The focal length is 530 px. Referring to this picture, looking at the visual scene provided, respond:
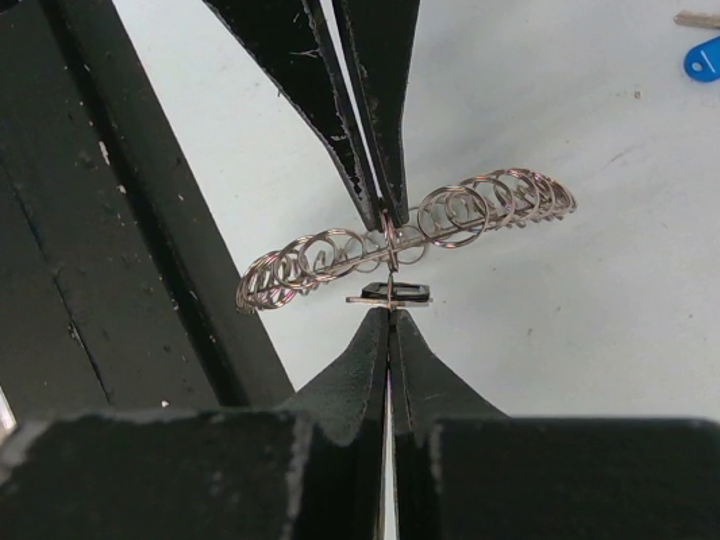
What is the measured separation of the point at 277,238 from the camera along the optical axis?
1.014 ft

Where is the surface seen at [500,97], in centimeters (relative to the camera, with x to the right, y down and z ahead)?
(7.9, -9.7, 28.9)

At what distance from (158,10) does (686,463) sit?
36.2 cm

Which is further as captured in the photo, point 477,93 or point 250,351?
point 250,351

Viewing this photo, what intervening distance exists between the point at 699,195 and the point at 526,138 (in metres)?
0.099

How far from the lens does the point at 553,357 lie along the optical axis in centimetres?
28.7

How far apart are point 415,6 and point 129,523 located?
100 mm

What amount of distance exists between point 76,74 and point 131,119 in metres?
0.042

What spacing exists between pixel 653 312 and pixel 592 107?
0.118 metres

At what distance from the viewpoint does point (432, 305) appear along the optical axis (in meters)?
0.296

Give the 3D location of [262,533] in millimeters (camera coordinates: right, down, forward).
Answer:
(-6, 15, 31)

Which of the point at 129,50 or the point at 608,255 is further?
the point at 129,50

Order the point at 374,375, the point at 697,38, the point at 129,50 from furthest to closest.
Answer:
the point at 129,50 → the point at 697,38 → the point at 374,375

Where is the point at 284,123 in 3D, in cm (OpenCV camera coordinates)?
(-4.4, -8.5, 30.9)

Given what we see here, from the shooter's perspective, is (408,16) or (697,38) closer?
(408,16)

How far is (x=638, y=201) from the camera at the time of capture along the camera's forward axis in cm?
27.9

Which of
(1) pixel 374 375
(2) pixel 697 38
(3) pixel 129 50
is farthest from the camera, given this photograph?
(3) pixel 129 50

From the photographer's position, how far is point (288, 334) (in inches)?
12.15

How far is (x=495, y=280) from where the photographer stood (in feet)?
0.954

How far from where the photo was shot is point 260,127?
12.23 inches

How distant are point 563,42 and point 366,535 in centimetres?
29.3

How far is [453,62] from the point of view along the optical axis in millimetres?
293

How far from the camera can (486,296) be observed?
0.292 m
